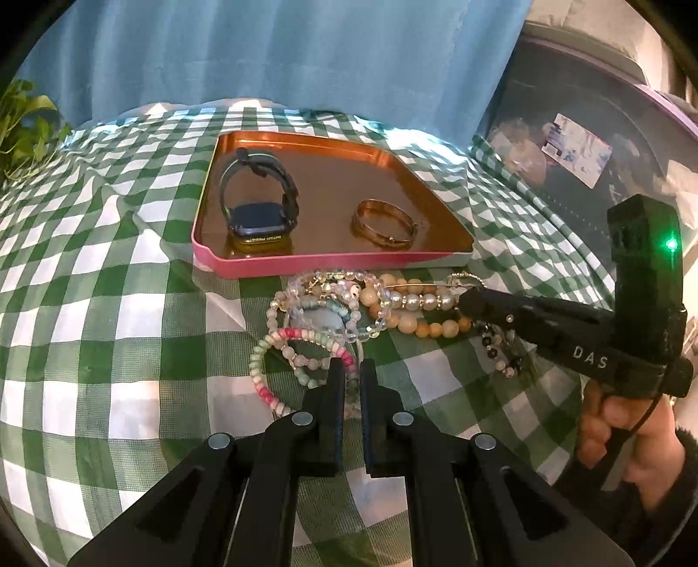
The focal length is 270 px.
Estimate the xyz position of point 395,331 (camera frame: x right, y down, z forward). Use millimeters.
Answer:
(30, 23, 172)

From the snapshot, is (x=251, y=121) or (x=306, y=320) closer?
(x=306, y=320)

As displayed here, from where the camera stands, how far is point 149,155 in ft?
0.773

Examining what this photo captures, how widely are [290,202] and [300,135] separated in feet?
0.689

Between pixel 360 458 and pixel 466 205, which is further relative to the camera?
pixel 466 205

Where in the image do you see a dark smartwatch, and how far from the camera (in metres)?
(259, 204), 0.192 metres

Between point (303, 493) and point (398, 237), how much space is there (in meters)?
0.219

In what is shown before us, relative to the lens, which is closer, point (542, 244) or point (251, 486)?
point (251, 486)

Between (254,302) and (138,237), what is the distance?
0.114 m

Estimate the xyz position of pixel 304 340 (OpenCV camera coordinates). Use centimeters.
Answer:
(-2.5, 2.6, 14.8)

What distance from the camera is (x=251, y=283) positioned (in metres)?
0.163

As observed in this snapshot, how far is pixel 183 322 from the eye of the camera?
0.432 ft

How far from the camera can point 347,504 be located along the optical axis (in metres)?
0.097

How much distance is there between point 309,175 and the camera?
283mm

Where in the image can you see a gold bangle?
(383, 222)

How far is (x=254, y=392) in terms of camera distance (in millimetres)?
122

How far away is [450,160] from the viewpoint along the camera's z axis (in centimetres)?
53.1

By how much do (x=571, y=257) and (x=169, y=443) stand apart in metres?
0.616

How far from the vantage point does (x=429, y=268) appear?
0.222 meters
